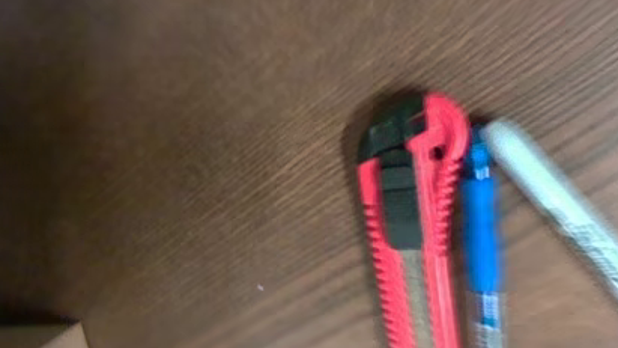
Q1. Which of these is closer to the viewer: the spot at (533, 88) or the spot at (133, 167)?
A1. spot at (533, 88)

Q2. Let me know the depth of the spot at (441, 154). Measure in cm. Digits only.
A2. 16.1

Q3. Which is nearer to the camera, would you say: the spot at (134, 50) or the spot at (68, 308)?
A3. spot at (134, 50)

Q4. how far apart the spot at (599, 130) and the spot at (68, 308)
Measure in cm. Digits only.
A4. 23.3

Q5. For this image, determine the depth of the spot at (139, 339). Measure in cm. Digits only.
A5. 22.6

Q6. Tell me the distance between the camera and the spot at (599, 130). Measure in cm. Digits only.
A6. 14.9

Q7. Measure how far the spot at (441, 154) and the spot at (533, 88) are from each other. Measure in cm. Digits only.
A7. 3.6

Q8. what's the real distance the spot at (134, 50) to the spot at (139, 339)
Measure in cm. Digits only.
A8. 12.5

